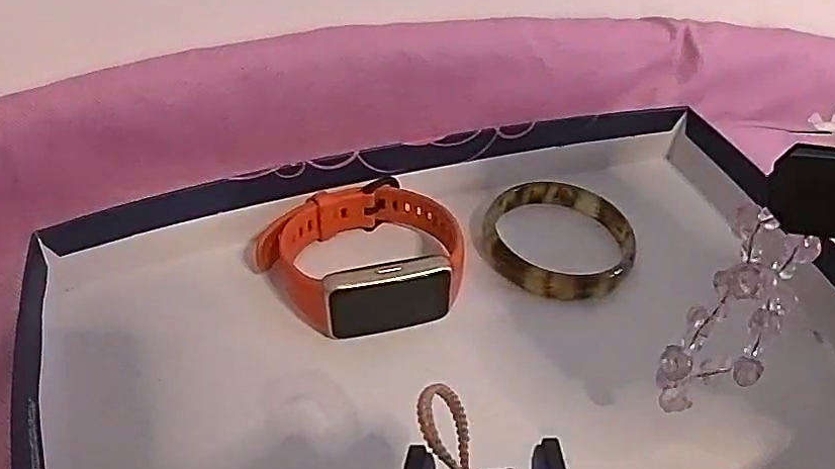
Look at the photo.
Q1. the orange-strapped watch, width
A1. Roughly 6.8 cm.

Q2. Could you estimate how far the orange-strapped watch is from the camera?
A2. Its depth is about 19.9 cm.

